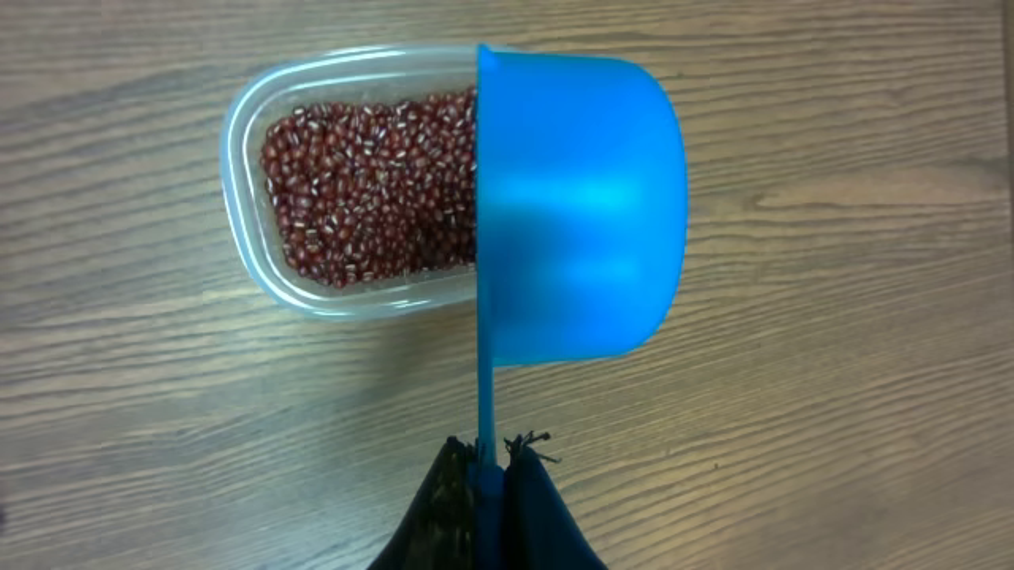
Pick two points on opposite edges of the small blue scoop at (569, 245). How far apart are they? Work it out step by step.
True span ≈ 4.1 cm
Edge pixels: (477, 245), (683, 245)
Span in pixels = 683 - 477 = 206 px
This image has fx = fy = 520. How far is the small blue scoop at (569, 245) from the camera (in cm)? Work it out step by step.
Distance = focal length × true span / span in pixels = 520 × 4.1 / 206 = 10.3 cm
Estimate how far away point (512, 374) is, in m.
0.334
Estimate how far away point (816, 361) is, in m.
0.402
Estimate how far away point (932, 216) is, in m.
0.423
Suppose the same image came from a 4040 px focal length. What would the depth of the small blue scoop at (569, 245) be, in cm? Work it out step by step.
Distance = focal length × true span / span in pixels = 4040 × 4.1 / 206 = 80.4 cm
